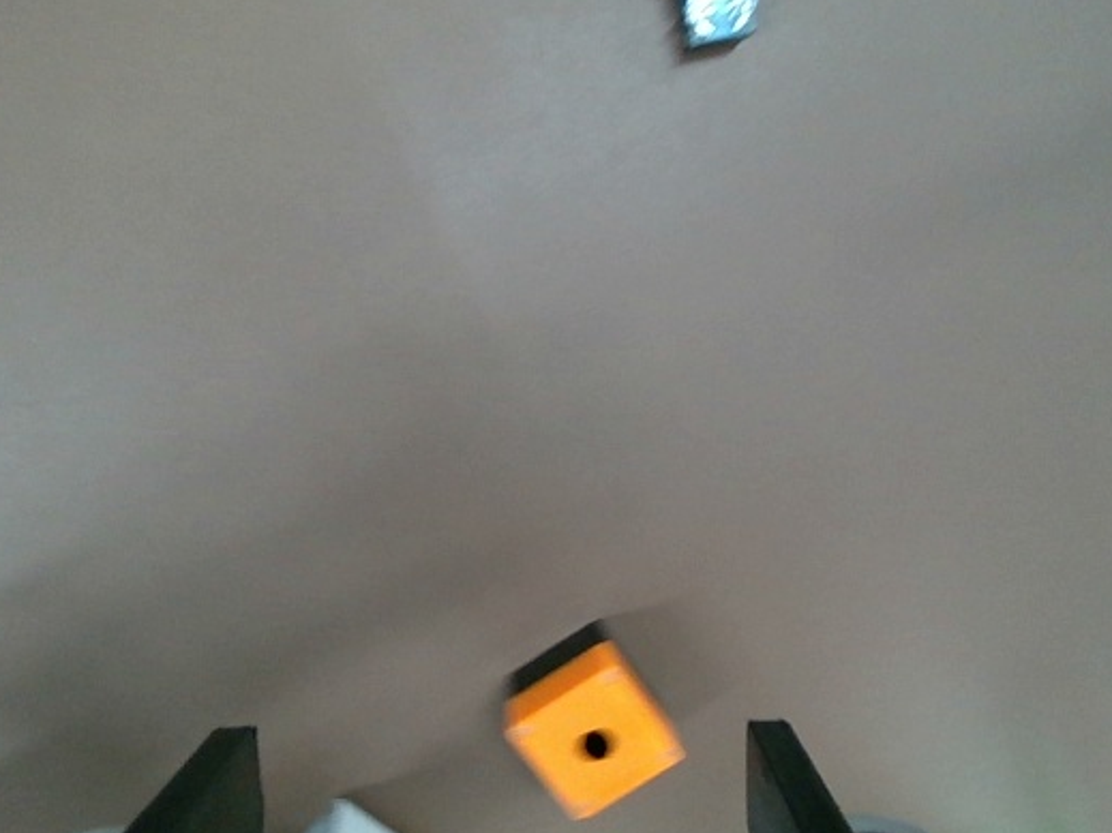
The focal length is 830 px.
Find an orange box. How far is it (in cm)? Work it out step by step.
Position in the image: (588, 729)
Edge pixels: (540, 658), (629, 792)
Apparent span = sqrt((629 - 540)^2 + (792 - 658)^2) = 161 px
Actual span: about 9.6 cm
Distance from the camera = focal length * actual span / apparent span = 830 * 9.6 / 161 = 49.5 cm
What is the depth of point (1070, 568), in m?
0.558
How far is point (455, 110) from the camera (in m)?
0.457
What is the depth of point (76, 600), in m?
0.507
